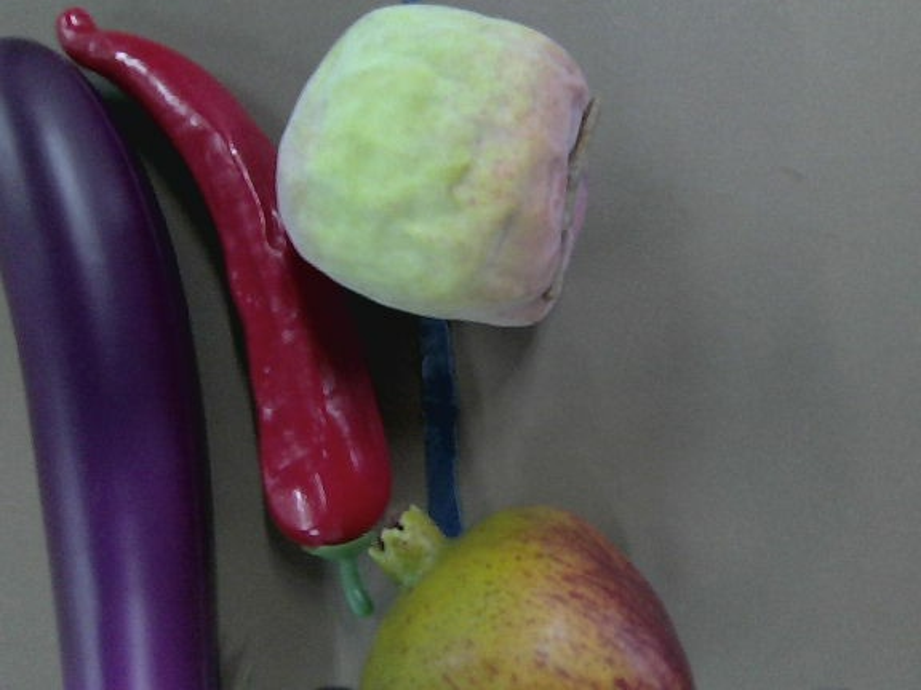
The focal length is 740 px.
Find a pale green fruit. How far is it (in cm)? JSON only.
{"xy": [432, 190], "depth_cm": 14.3}
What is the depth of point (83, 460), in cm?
18.5
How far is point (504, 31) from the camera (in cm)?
15.3
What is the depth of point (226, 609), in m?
0.217
